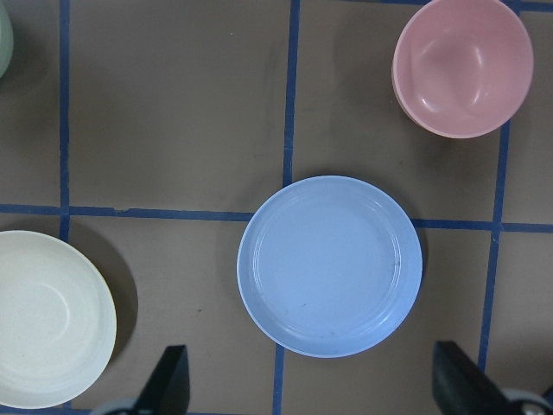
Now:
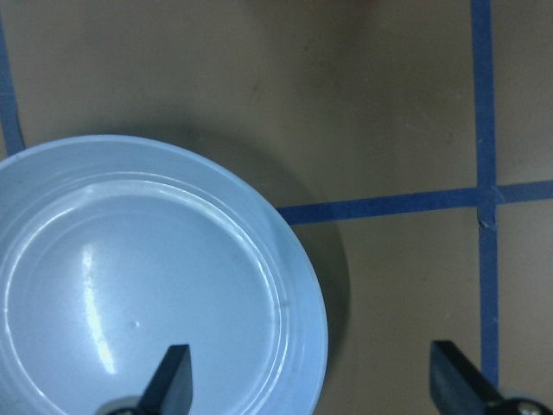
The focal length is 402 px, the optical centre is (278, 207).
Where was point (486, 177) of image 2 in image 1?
[495, 218]
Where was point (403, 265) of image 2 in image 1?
[452, 253]
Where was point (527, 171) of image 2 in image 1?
[514, 218]
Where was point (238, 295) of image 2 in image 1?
[377, 256]
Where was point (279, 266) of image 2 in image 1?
[399, 244]
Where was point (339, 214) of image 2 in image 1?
[427, 225]
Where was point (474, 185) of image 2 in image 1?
[490, 221]
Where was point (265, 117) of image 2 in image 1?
[402, 177]
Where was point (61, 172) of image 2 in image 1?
[315, 189]
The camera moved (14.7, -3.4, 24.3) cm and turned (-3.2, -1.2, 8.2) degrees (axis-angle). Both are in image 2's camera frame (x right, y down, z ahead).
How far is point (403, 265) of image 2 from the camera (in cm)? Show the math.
Same point in image 1: (452, 253)
Lens distortion: small
With the camera's turn undone = (452, 253) rotated by (3.2, 1.2, -8.2) degrees = (465, 205)
Shift in x = 465 − 403 = 62 px
Pixels from centre = 465 − 278 = 187 px
Depth = (focal length × move right − pixels from centre × move ahead) / shift = (402 × 14.7 − 187 × 24.3) / 62 = (5909.4 − 4544.1) / 62 = 1365.3 / 62 = 22.0 cm
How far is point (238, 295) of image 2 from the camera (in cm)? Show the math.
Same point in image 1: (377, 256)
Lens distortion: small
With the camera's turn undone = (377, 256) rotated by (3.2, 1.2, -8.2) degrees = (390, 218)
Shift in x = 390 − 238 = 152 px
Pixels from centre = 390 − 278 = 112 px
Depth = (focal length × move right − pixels from centre × move ahead) / shift = (402 × 14.7 − 112 × 24.3) / 152 = (5909.4 − 2721.6) / 152 = 3187.8 / 152 = 21.0 cm
